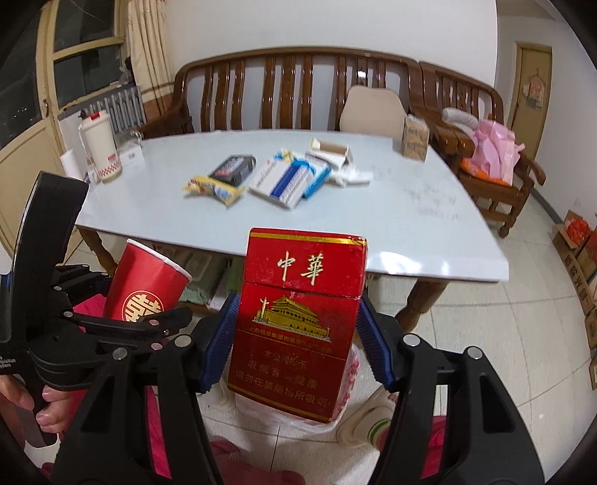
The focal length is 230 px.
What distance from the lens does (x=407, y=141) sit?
17.28 inches

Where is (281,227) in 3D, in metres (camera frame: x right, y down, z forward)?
(-0.022, -0.016, 0.290)

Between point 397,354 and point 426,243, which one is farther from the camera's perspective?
point 426,243

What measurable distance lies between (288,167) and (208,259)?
40.5 centimetres

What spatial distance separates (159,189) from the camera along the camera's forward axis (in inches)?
15.08

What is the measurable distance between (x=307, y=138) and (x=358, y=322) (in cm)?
53.7

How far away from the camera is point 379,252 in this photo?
25.4cm

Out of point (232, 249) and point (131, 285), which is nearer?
point (131, 285)

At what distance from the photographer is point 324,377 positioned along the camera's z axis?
89 millimetres

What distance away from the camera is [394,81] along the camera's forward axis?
1.119 m

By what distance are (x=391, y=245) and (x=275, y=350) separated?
210 mm

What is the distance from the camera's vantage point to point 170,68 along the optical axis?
113.0cm

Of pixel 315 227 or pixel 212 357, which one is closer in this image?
pixel 212 357

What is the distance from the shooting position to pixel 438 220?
0.295 meters

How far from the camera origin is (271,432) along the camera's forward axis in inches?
18.00

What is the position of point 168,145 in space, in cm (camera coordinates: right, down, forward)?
(-40.7, -29.4, 59.3)

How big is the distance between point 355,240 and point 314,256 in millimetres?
20
